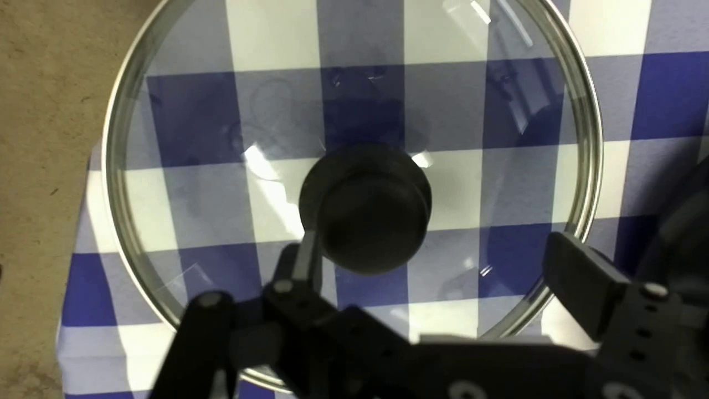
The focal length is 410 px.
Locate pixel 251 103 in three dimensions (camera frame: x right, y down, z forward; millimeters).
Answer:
(-50, -47, 195)

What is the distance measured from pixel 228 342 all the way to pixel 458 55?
0.539 feet

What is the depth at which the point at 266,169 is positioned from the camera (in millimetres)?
205

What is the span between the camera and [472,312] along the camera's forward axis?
9.46 inches

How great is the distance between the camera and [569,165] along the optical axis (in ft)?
0.706

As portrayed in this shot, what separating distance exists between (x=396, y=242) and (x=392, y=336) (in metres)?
0.080

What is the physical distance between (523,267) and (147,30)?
0.226m

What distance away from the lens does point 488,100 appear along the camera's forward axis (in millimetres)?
203

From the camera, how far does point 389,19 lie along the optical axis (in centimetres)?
18.9

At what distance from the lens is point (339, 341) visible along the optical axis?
0.088 meters

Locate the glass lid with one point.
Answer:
(448, 188)

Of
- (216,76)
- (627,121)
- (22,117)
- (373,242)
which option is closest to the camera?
(373,242)

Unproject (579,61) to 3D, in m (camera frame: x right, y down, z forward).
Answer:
(0.108, -0.067, 0.196)

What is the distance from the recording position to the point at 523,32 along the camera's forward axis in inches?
7.67

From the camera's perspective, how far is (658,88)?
0.684 ft

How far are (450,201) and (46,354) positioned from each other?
3.978ft

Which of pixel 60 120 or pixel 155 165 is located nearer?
pixel 155 165

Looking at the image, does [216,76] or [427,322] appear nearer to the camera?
[216,76]
